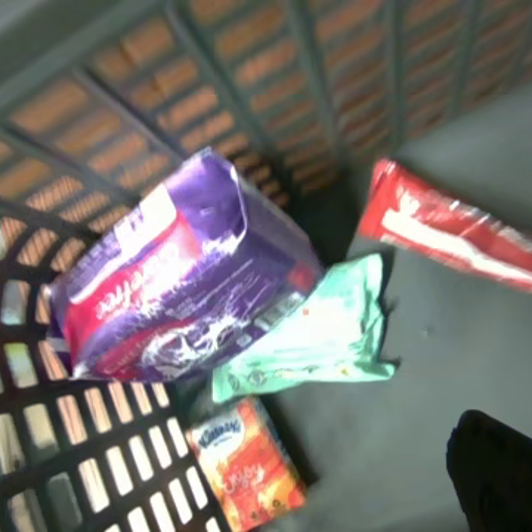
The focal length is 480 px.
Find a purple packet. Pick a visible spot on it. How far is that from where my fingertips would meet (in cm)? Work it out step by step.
Where the fingertips would meet: pixel (213, 436), depth ≈ 9.5 cm
Purple packet: pixel (203, 268), depth ≈ 21.9 cm
Forward = object depth - fingertip depth = 21.9 - 9.5 = 12.4 cm
Right of the fingertips ≈ -0.6 cm
Down from the fingertips ≈ -3.3 cm
Total distance = sqrt(forward^2 + right^2 + down^2) = sqrt(12.4^2 + (-0.6)^2 + (-3.3)^2) = 12.8 cm
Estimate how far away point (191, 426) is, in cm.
34.8
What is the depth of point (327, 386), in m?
0.325
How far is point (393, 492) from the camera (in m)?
0.305
